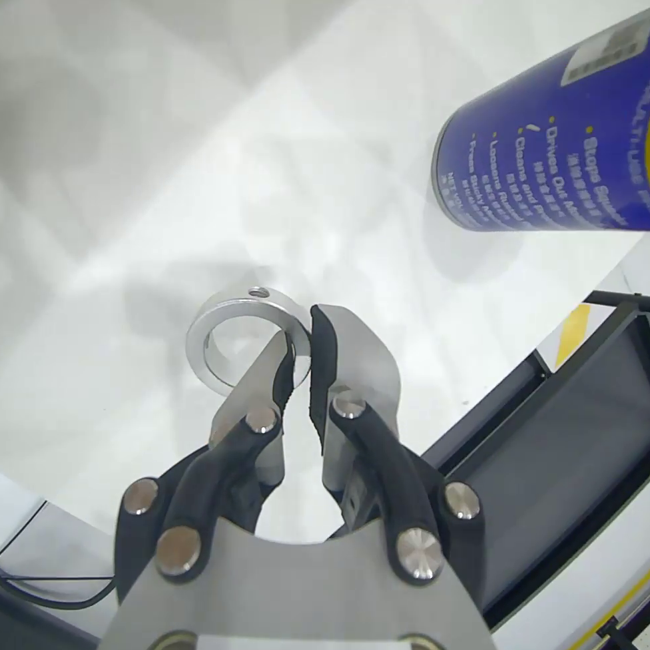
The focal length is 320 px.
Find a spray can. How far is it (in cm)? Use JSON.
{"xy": [629, 131], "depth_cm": 6.9}
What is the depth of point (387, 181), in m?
0.15
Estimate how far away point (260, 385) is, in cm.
9.9
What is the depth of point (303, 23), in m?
0.13
